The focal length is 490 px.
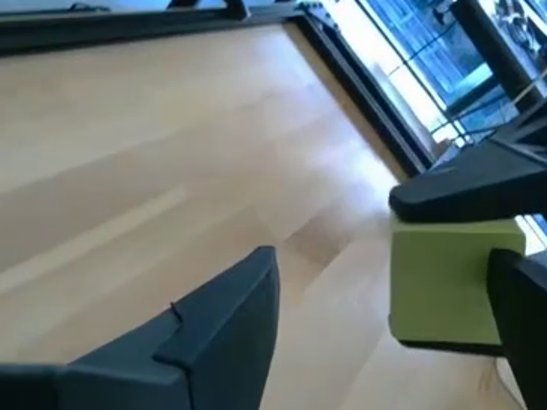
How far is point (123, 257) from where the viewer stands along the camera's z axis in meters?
0.367

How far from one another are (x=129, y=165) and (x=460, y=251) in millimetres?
339

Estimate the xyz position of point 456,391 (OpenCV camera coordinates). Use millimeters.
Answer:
(211, 216, 549)

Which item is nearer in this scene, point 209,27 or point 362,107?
point 209,27

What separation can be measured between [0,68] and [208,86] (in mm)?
193

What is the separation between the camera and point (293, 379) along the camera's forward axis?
413 millimetres

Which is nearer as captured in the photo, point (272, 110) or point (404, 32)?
point (272, 110)

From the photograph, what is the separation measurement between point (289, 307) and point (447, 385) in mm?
238

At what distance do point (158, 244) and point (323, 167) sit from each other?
0.844 ft

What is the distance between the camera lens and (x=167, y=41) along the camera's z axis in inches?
19.89

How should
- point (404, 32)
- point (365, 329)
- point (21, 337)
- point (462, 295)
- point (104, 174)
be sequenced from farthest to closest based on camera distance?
point (404, 32)
point (365, 329)
point (104, 174)
point (21, 337)
point (462, 295)

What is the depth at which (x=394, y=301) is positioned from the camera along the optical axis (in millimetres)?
118

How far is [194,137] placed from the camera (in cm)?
46.9

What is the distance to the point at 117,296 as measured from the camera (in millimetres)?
352

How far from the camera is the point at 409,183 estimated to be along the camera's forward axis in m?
0.125

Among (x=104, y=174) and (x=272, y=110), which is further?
(x=272, y=110)

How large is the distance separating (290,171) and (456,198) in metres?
0.426

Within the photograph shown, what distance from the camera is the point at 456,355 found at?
584 mm

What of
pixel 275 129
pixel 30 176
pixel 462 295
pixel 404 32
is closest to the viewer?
pixel 462 295

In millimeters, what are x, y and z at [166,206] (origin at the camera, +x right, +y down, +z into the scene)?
(-86, 1, 413)

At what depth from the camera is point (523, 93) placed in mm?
995

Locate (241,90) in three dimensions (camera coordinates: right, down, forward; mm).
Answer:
(-35, -128, 550)

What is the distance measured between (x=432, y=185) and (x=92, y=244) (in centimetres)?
28.9
